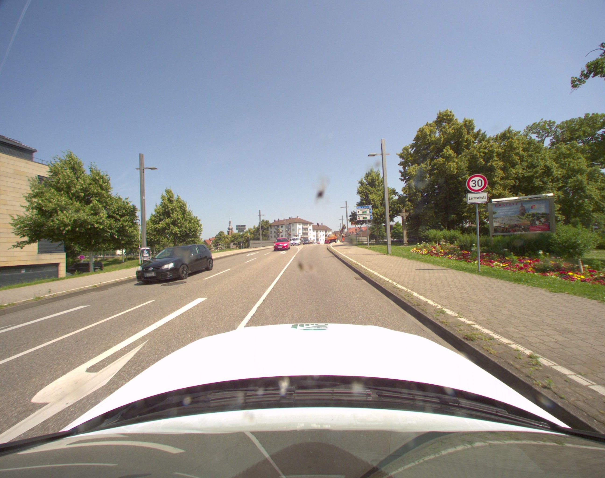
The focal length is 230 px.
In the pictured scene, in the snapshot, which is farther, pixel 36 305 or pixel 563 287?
pixel 36 305

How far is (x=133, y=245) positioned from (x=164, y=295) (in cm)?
1404

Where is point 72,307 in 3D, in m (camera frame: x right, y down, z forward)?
(-6.20, 1.83, 5.99)

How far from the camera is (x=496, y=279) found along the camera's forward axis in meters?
6.22

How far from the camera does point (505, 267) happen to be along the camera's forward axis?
7.92 m

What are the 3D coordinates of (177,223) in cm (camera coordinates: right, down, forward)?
(-1234, -129, 2151)

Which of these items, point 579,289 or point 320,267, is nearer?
point 579,289

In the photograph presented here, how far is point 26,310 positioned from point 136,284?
10.5ft

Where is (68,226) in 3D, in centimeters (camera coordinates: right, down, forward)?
(-1320, -62, 1253)

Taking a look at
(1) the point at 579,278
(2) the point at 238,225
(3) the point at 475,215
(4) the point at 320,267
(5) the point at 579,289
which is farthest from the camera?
(2) the point at 238,225

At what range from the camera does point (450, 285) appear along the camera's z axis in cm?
596

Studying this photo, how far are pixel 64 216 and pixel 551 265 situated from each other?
22.0m

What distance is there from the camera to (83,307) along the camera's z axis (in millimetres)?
5978

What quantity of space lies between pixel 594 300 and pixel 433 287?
2.63 meters

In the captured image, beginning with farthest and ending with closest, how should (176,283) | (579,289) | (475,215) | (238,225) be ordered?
(238,225) > (475,215) > (176,283) > (579,289)

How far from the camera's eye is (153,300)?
6256 mm

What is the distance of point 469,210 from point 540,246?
533 inches

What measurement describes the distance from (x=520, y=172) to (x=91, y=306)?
35.6 metres

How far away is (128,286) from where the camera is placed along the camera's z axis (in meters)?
9.16

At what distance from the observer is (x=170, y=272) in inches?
368

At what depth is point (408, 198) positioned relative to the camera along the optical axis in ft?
89.7

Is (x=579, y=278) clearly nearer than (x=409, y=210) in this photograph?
Yes

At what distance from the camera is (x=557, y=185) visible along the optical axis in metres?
25.1
